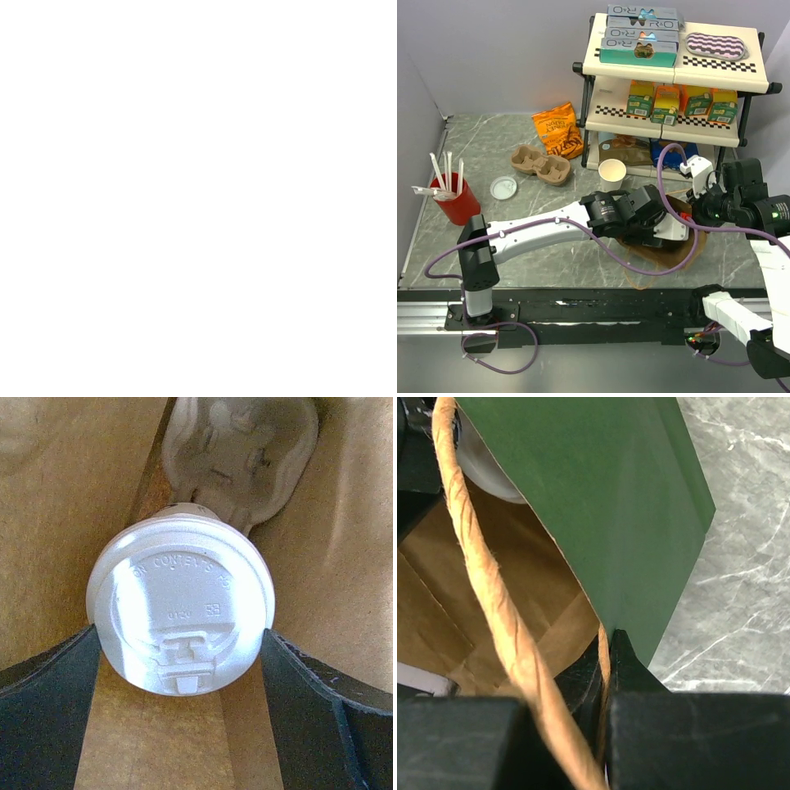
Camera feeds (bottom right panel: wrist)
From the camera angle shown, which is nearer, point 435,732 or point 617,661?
point 435,732

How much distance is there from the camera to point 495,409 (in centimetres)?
9.4

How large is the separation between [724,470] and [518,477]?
34.0cm

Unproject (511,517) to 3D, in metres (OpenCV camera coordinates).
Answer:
(-0.066, -0.061, 0.289)

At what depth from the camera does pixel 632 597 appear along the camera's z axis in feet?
0.50

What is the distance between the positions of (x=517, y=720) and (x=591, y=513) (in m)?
0.10

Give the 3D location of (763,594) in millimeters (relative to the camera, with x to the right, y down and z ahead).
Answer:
(208, 1, 406)

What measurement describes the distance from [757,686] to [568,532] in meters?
0.42

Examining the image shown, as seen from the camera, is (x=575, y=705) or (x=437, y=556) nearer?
(x=575, y=705)

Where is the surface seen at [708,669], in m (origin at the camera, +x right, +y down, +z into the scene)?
(0.145, 0.097, 0.430)

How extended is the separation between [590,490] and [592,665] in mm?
62

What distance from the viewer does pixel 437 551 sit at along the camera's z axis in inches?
9.32

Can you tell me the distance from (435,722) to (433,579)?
22.1cm

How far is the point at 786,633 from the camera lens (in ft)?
1.37

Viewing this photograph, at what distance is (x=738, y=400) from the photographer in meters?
0.36

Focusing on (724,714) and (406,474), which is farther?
(406,474)

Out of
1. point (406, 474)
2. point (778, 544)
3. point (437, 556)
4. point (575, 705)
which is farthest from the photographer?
point (778, 544)

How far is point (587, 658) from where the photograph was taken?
10.7cm

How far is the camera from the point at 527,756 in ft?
0.13

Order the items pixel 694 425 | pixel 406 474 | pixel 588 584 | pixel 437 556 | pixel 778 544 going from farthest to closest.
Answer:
pixel 778 544, pixel 694 425, pixel 437 556, pixel 588 584, pixel 406 474

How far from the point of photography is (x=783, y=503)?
38.2cm

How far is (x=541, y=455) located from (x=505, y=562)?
0.614ft

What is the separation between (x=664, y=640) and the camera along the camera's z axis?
0.42 meters
